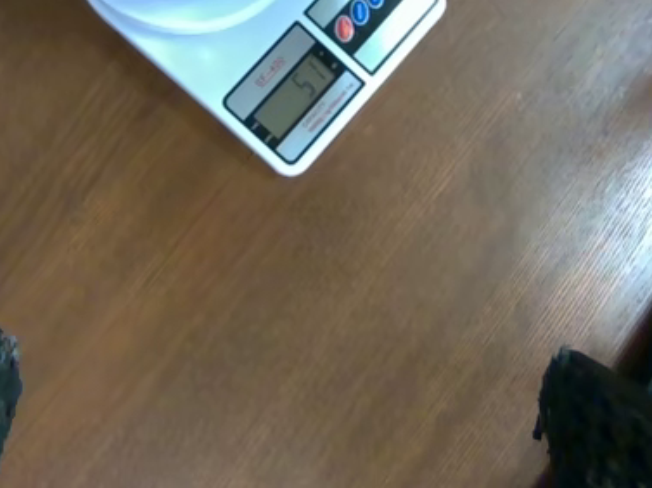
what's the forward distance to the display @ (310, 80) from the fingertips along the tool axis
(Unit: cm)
25.3
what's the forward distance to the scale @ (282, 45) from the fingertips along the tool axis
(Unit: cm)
26.0
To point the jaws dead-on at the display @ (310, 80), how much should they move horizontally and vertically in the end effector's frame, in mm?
13 right, then 22 down
